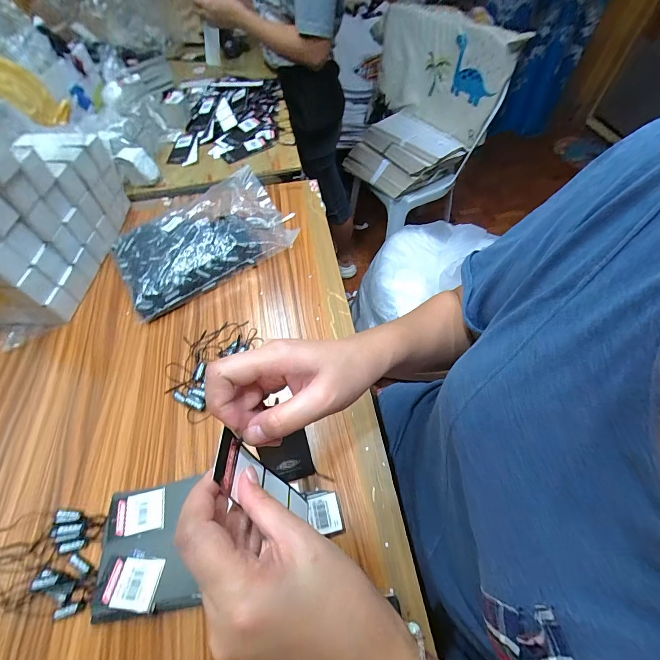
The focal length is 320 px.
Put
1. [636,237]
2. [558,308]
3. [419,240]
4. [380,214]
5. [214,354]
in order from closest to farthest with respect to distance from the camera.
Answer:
[636,237] → [558,308] → [214,354] → [419,240] → [380,214]

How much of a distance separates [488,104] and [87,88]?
4.172 feet

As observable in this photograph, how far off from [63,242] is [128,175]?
0.216 metres

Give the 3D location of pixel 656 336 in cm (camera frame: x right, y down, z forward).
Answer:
(15.7, 0.3, 15.2)

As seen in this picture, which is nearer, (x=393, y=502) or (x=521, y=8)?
(x=393, y=502)

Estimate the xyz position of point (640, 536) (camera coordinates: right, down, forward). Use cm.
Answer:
(14.3, 9.5, 14.7)

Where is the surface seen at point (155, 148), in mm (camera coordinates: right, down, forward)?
(-364, -380, 678)

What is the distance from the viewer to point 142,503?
336mm

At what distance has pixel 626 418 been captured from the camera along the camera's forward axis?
0.159 meters

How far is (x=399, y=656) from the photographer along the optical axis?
16.3 cm

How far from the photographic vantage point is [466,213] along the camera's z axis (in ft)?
6.681

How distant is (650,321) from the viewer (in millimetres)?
155

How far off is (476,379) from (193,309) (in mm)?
408

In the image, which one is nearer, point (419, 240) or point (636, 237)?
point (636, 237)

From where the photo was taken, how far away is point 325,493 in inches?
13.65

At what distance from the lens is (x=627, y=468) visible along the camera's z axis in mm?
156

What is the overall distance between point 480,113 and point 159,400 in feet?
4.777

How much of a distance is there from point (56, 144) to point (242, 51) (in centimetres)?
65.9

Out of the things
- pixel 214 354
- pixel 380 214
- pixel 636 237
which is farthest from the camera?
pixel 380 214

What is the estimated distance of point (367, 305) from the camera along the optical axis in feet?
3.763

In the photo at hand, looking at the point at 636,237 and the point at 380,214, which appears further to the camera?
the point at 380,214

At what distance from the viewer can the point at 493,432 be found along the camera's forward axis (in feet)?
0.743

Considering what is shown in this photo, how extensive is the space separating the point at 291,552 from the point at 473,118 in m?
1.535
